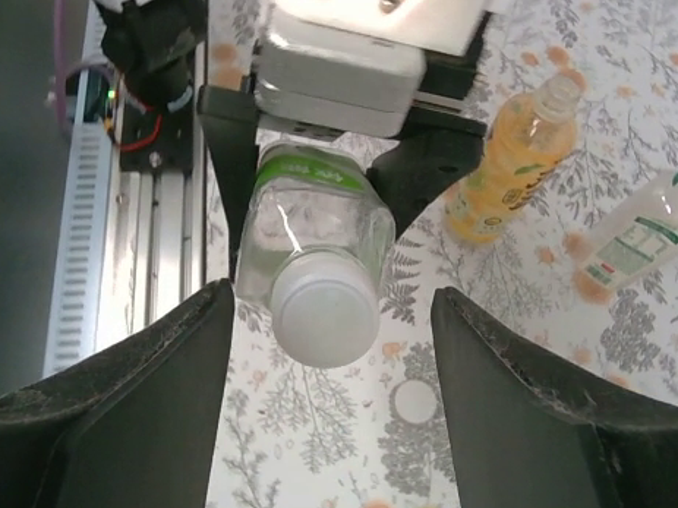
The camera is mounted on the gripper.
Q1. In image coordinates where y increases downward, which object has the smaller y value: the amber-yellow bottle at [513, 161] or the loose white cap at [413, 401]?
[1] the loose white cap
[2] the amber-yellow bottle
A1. 2

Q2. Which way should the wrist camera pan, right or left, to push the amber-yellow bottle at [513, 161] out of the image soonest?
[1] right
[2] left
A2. 2

